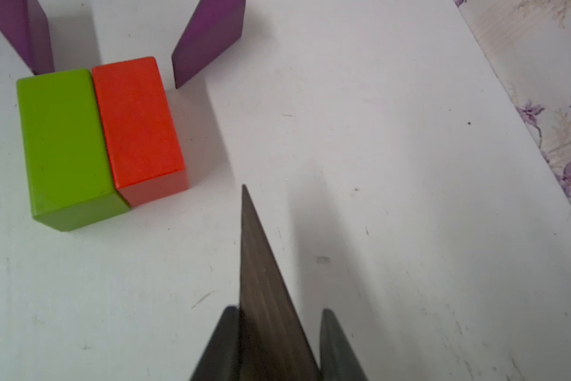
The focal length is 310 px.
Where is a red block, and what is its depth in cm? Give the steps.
Position in the image: (135, 121)
Opposite edges: (105, 138), (172, 123)
Size in the image = sqrt((172 - 105)^2 + (138 - 123)^2) = 69 px
Physical size ≈ 2.9 cm
Distance = focal length * physical size / size in the image = 310 * 2.9 / 69 = 13.0 cm
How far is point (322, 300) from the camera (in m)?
0.155
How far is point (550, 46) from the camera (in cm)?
25.4
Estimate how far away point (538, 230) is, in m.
0.202
